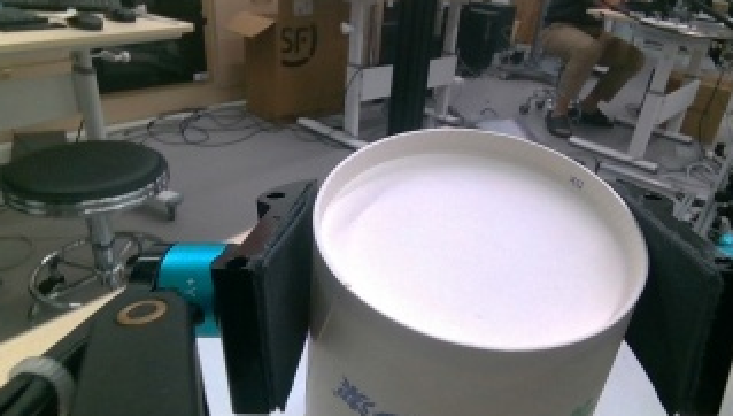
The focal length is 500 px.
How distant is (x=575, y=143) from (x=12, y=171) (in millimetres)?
2491

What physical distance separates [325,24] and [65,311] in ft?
6.017

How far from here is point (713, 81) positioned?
2813 mm

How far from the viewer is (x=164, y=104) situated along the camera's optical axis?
2.625 m

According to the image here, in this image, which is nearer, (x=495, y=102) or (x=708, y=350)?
(x=708, y=350)

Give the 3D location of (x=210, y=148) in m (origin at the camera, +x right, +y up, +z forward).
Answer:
(-0.698, 0.270, 2.332)

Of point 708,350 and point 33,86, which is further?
point 33,86

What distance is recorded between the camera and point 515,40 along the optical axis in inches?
196.03

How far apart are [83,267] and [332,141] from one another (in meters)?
1.350

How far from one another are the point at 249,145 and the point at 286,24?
60.1cm

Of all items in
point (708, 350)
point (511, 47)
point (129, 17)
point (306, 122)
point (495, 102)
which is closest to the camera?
point (708, 350)

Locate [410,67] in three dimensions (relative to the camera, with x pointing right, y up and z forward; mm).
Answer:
(127, 398, 1413)

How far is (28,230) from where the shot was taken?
166.3 cm

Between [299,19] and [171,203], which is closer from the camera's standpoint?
[171,203]

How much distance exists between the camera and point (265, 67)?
255.3 cm

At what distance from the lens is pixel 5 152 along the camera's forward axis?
2119mm

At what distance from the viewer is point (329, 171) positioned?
2.215m

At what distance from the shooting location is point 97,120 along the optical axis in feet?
5.739

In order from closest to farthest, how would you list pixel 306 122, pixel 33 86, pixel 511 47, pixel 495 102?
pixel 33 86, pixel 306 122, pixel 495 102, pixel 511 47

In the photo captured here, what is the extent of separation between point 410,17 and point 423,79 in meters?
0.179

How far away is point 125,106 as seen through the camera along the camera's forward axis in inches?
98.23

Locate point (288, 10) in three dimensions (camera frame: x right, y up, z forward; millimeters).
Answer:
(-358, 922, 2371)

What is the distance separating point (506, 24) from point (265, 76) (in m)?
2.864
